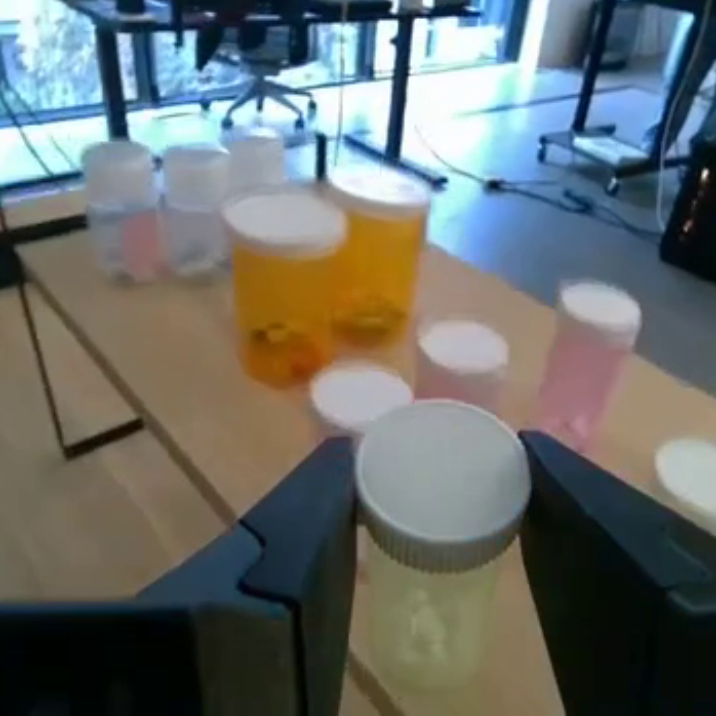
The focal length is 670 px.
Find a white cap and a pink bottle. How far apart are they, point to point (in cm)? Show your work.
White cap: pixel (440, 452), depth ≈ 9.7 cm
Pink bottle: pixel (600, 316), depth ≈ 21.3 cm
Gap in the image plane ≈ 6.7 cm
Depth gap = 21.3 - 9.7 = 11.6 cm
Distance = √(gap in the image plane² + depth gap²) = √(6.7² + 11.6²) = 13.4 cm
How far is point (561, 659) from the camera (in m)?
0.083
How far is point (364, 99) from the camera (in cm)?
397.8
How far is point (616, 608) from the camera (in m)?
0.067
